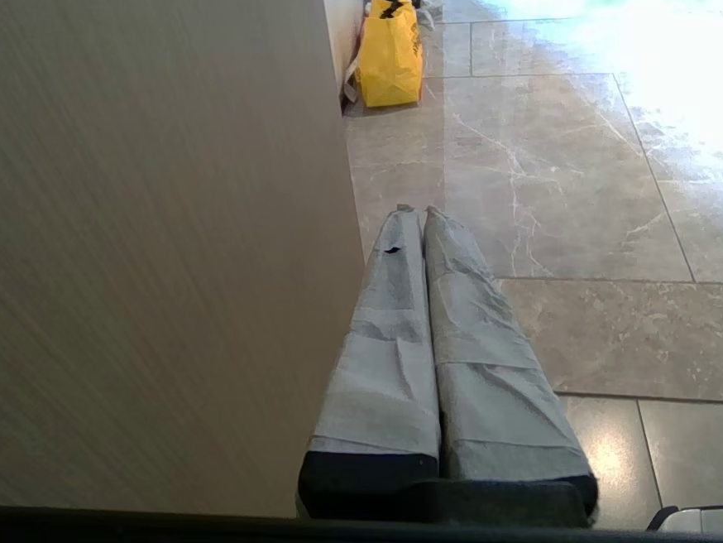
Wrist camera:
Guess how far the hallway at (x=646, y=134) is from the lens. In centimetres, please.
134 cm
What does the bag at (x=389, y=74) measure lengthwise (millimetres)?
276 mm
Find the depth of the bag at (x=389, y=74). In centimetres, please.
145 cm
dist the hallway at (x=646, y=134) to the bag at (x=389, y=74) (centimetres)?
67 cm
